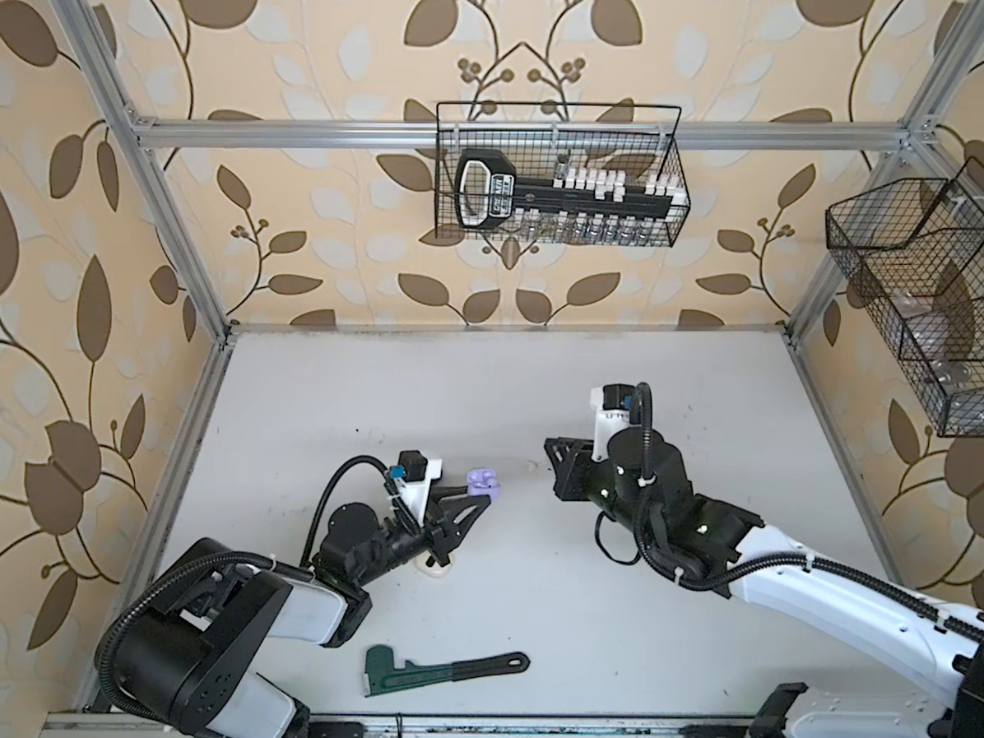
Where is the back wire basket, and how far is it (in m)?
(554, 175), 0.826 m
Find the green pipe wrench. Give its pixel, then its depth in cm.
(379, 676), 80.0 cm
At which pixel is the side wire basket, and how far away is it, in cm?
(948, 288), 82.7 cm
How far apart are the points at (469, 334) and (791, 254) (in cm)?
62.3
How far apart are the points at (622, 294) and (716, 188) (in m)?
0.260
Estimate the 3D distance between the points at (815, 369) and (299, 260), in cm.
103.5
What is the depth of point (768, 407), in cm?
110.7
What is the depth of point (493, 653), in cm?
83.0
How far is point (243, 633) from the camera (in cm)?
46.1
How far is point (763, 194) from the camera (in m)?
1.029
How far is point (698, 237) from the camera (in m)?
1.102
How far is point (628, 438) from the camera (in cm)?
61.1
